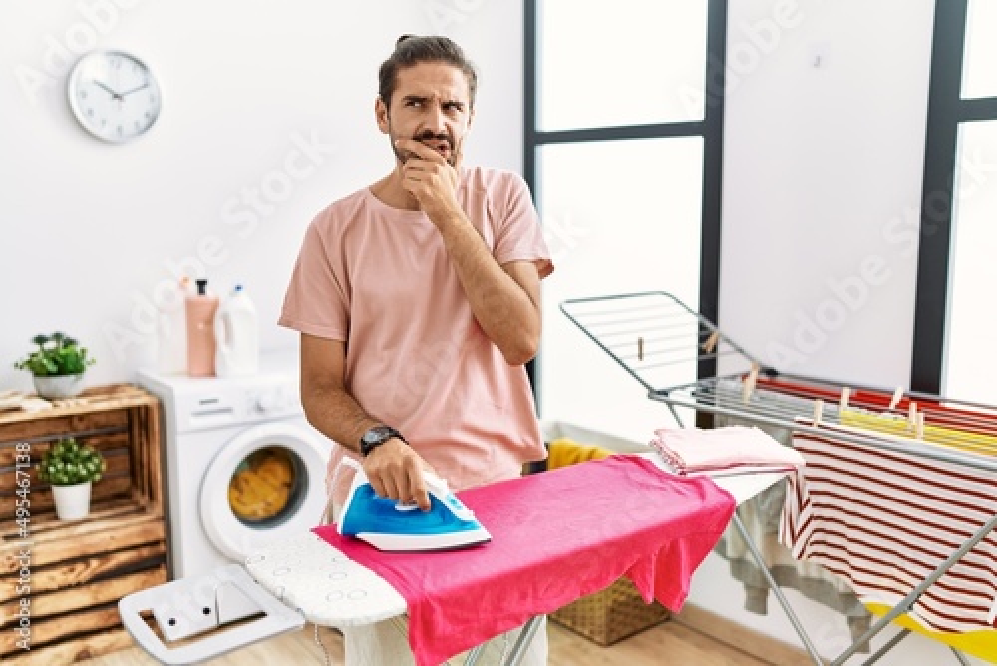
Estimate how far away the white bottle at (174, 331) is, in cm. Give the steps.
Edges: (180, 276), (175, 374)
Real size ≈ 31.8 cm
Size in the image = √((180 − 175)² + (374 − 276)²) = 98 px
Focal length ≈ 940 px
Depth = focal length × real size / size in the image = 940 × 31.8 / 98 = 305.0 cm
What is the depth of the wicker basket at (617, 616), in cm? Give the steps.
Edges: (550, 620), (670, 614)
Real size ≈ 37.7 cm
Size in the image = √((670 − 550)² + (620 − 614)²) = 120 px
Depth = focal length × real size / size in the image = 940 × 37.7 / 120 = 295.3 cm
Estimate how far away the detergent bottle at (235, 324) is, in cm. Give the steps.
Edges: (239, 284), (238, 376)
Real size ≈ 29.0 cm
Size in the image = √((239 − 238)² + (376 − 284)²) = 92 px
Depth = focal length × real size / size in the image = 940 × 29.0 / 92 = 296.3 cm
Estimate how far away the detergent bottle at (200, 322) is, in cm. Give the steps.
Edges: (202, 278), (202, 377)
Real size ≈ 31.3 cm
Size in the image = 377 − 278 = 99 px
Depth = focal length × real size / size in the image = 940 × 31.3 / 99 = 297.2 cm
